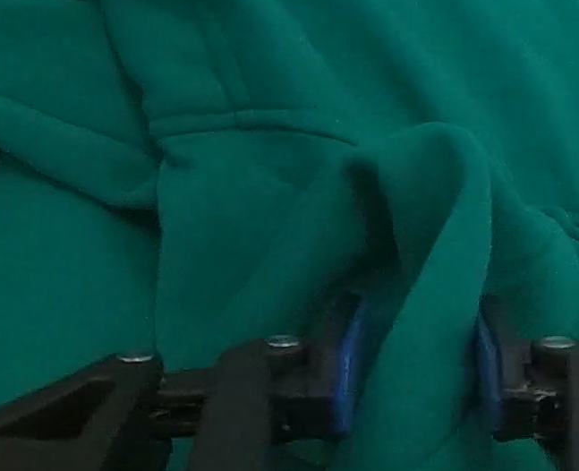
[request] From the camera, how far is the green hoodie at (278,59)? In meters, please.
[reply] 0.209
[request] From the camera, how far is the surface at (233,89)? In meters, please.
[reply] 0.211
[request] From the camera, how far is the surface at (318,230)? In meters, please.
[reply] 0.151
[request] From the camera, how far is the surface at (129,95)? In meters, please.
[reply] 0.221
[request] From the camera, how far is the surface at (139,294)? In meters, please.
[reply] 0.199
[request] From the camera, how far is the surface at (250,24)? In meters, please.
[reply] 0.209
